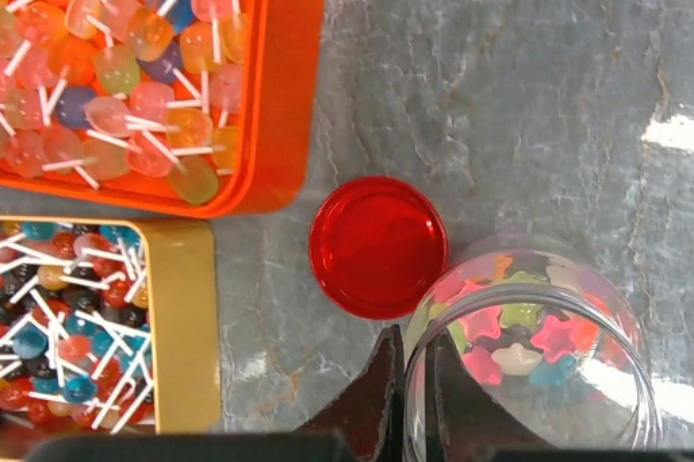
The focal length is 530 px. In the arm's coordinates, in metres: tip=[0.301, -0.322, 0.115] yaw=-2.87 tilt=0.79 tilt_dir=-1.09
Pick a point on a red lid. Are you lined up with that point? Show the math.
Red lid: at (379, 237)
Where the gripper would land if lowered vertically: (466, 288)
Offset right in the picture ≈ -0.040 m
Offset up in the picture ≈ 0.024 m
Picture right, in the arm's axes = (cos(yaw), sin(yaw)) = (cos(-2.87), sin(-2.87)) = (-0.963, -0.268)
Picture up, in the arm's axes = (-sin(yaw), cos(yaw)) = (0.268, -0.963)
Move = offset right × picture right + offset up × picture up = -0.040 × (-0.963, -0.268) + 0.024 × (0.268, -0.963) = (0.045, -0.012) m
Goal = tip + move = (0.301, -0.322) + (0.045, -0.012) = (0.346, -0.334) m
Distance to move = √(0.045² + (-0.012)²) = 0.047 m
Lined up (within 0.02 m)? 0.047 ≥ 0.02, so no
